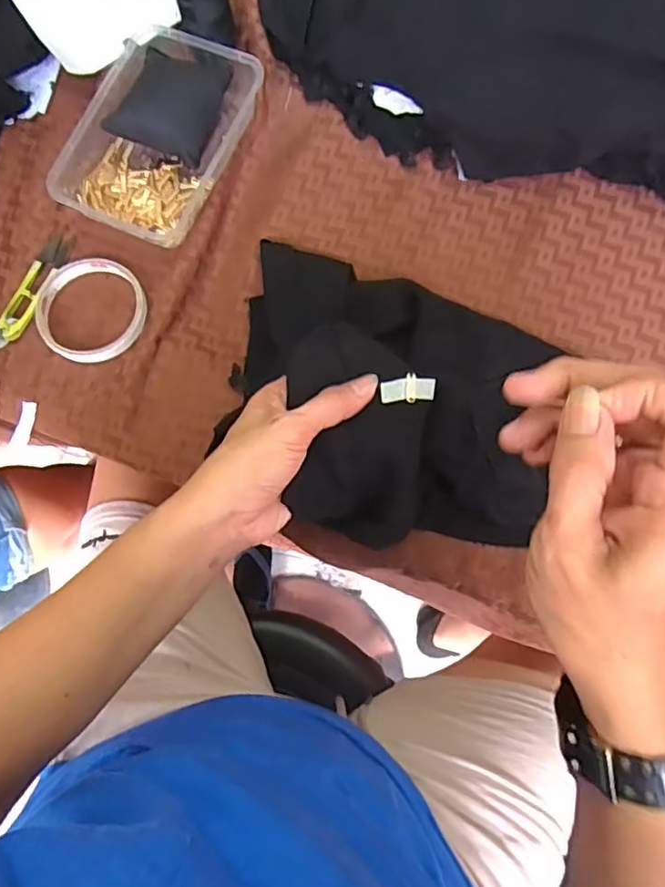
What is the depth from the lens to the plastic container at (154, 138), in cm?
47.8
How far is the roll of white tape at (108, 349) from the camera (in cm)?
45.4
